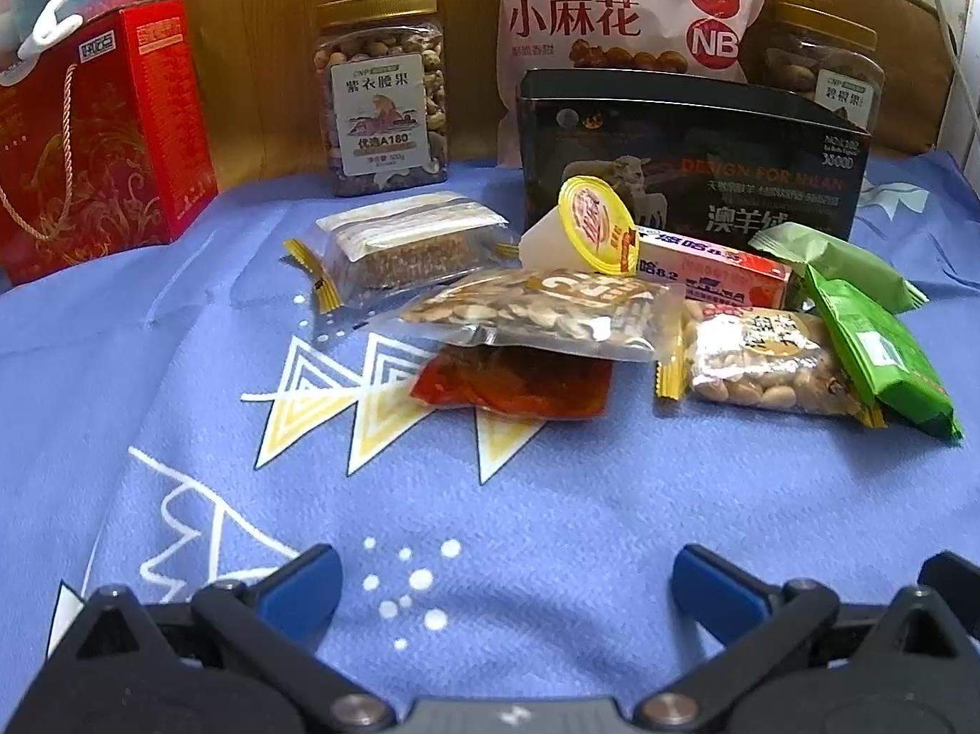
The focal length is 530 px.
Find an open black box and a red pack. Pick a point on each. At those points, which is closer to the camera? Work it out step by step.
Open black box: at (700, 154), depth ≈ 23.4 cm
Red pack: at (513, 384), depth ≈ 19.1 cm
Comparison: 19.1 < 23.4
Closer to the camera: red pack
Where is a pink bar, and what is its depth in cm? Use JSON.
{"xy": [714, 270], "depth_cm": 21.5}
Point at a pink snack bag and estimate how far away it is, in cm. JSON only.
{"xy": [614, 6], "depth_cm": 27.8}
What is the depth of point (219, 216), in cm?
32.6
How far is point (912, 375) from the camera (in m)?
0.162
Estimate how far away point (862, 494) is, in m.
0.160
